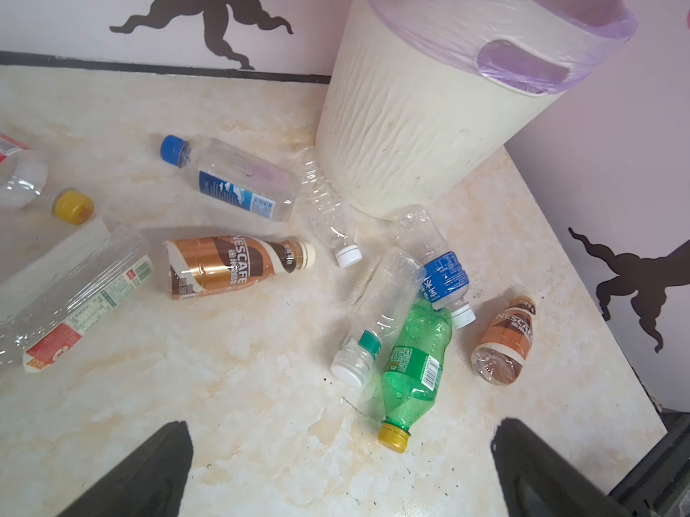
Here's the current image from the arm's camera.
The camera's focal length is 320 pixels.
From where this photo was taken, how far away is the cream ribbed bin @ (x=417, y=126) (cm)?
34.2
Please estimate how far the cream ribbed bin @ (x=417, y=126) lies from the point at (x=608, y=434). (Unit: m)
0.519
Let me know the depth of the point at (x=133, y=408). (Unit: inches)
11.6
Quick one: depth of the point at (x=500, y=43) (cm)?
26.0
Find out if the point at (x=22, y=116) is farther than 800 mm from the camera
no
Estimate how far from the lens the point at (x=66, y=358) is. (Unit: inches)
11.4
